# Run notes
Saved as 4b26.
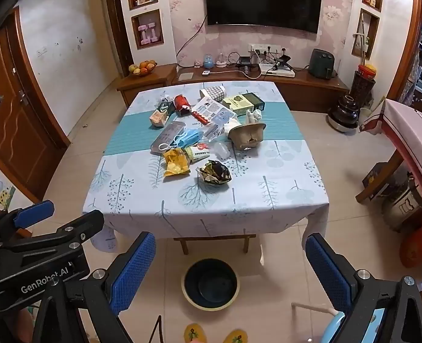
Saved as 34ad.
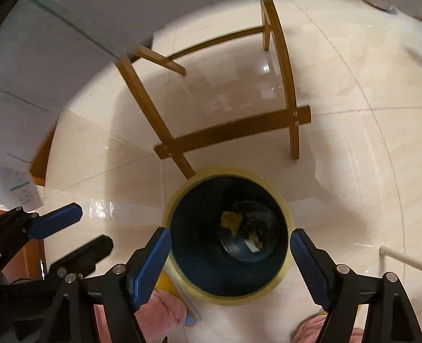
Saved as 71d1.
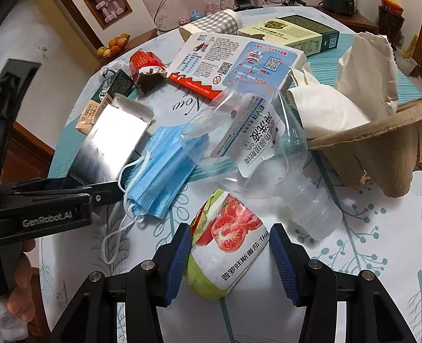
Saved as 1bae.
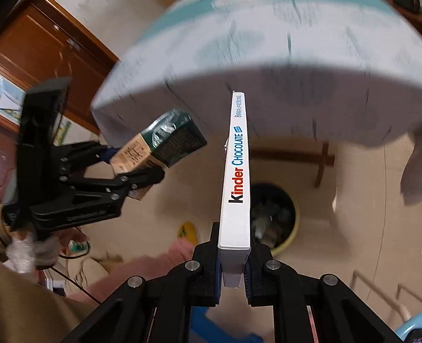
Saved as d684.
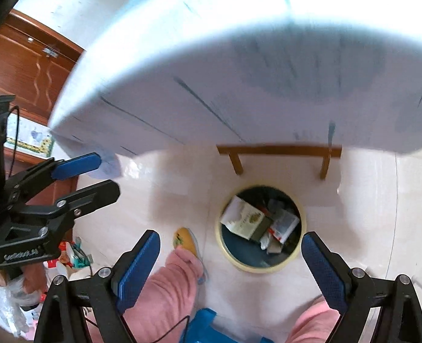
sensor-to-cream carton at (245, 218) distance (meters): 0.52
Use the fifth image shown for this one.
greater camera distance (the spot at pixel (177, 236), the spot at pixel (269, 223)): spot at pixel (177, 236)
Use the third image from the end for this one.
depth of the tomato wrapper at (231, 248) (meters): 0.10
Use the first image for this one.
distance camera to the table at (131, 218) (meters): 0.43
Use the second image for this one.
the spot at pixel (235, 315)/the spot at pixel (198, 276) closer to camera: spot at pixel (198, 276)
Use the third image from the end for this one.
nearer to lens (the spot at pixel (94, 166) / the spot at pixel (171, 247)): spot at pixel (171, 247)
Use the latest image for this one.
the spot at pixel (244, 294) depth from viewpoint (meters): 0.61
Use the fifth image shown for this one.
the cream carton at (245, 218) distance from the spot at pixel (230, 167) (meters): 0.32
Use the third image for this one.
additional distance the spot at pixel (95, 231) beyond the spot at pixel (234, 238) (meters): 0.06
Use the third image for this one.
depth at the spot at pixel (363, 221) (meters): 0.10
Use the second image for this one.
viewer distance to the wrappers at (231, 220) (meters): 0.49
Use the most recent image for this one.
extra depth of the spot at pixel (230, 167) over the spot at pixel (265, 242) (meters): 0.26
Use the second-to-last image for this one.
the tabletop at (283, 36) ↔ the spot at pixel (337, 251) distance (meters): 0.72
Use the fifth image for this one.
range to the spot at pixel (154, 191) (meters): 0.95
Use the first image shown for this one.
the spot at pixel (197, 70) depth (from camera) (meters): 1.78
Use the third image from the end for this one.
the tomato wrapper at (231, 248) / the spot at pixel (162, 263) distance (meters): 0.04
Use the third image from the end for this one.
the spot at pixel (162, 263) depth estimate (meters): 0.08
